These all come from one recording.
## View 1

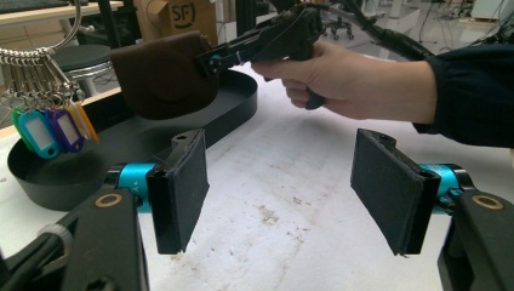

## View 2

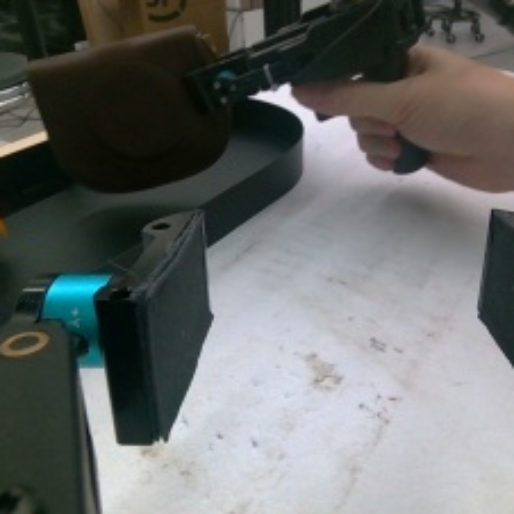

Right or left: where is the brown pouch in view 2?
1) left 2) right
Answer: 1
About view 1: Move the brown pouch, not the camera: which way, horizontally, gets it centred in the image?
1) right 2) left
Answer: 1
